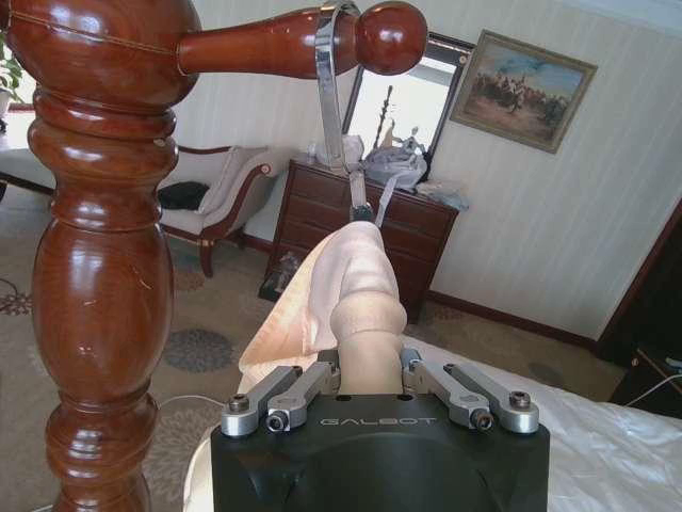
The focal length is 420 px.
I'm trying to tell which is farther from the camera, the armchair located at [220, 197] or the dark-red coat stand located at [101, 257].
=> the armchair
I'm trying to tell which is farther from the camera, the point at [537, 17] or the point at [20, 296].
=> the point at [537, 17]
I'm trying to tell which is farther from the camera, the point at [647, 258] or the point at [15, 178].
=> the point at [647, 258]
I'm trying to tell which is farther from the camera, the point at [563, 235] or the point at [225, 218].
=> the point at [563, 235]
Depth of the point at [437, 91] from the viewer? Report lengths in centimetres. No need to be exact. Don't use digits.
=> two hundred ninety-seven centimetres
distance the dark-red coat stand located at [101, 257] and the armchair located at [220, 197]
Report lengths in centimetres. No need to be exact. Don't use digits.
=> two hundred sixty-one centimetres
